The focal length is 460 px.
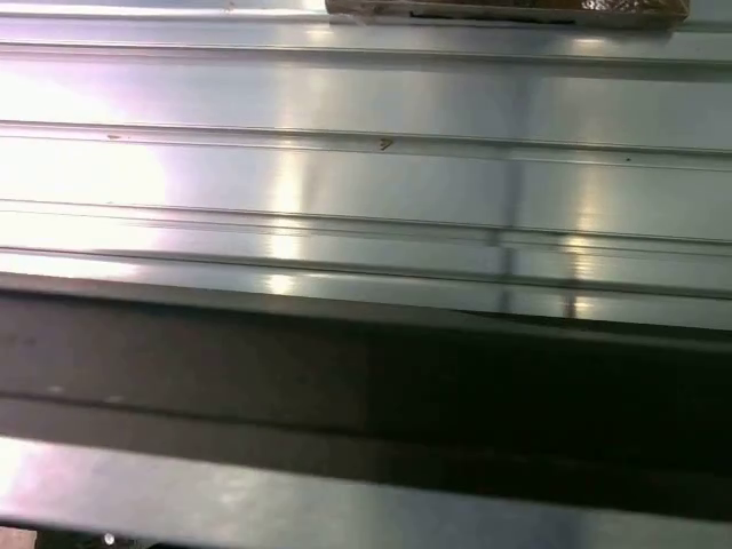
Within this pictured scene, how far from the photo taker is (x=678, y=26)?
0.676ft

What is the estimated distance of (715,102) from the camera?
0.674ft

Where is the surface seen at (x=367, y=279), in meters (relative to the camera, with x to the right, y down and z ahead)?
(0.002, -0.001, 0.223)

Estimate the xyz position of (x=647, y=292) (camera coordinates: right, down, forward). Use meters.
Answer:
(0.133, 0.005, 0.210)

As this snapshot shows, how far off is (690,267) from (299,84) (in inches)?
8.07

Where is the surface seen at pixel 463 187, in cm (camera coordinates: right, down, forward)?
(4.8, -4.5, 21.7)

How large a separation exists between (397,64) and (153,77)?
12.3 cm

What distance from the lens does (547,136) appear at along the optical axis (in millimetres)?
213

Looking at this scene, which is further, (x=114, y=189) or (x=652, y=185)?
(x=114, y=189)

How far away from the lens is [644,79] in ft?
0.683

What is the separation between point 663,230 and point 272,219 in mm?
186

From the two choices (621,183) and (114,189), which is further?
(114,189)

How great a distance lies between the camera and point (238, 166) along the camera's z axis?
22.6 centimetres

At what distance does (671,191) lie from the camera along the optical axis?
0.209 meters

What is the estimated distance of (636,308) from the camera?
0.689 ft

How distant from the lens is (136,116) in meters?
0.229

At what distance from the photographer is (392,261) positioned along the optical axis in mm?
221

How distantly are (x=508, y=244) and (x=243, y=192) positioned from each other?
132 millimetres

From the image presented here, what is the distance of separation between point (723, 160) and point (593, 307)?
90 millimetres

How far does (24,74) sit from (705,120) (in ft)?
1.099
